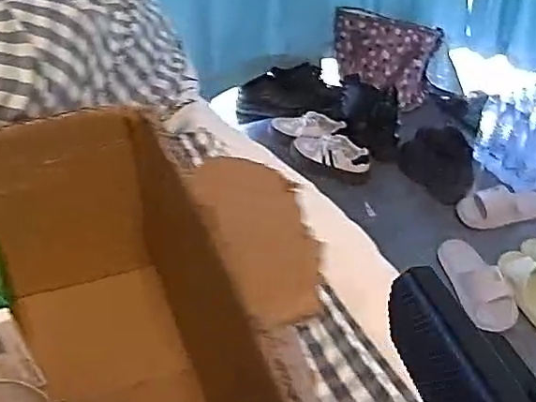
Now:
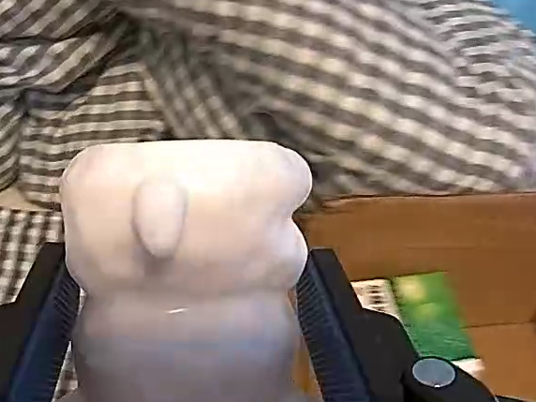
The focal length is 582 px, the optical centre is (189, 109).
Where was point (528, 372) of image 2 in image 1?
[139, 322]
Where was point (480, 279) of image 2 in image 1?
[39, 228]
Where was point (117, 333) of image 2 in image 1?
out of view
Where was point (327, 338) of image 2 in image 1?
on the gripper
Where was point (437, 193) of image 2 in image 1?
out of view
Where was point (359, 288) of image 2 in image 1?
out of view
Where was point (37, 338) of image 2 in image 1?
on the gripper
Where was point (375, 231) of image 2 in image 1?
out of view
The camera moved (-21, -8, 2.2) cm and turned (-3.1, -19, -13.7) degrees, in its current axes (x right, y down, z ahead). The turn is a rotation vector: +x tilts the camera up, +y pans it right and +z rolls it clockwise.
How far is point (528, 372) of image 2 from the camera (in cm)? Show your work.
Same point in image 1: (139, 322)
Lens distortion: too large to triangulate
Estimated depth ≈ 37.7 cm
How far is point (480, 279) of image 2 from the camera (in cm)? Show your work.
Same point in image 1: (39, 228)
Lens distortion: too large to triangulate
Estimated depth ≈ 39.2 cm
